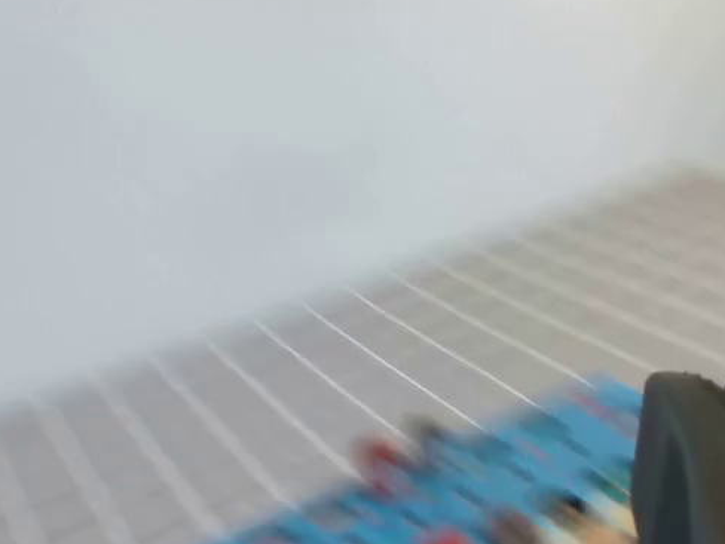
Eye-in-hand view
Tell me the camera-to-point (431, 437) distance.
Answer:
58.8 cm
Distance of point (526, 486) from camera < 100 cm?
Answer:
yep
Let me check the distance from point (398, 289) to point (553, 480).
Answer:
31.5 cm
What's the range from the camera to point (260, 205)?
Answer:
73.3 cm
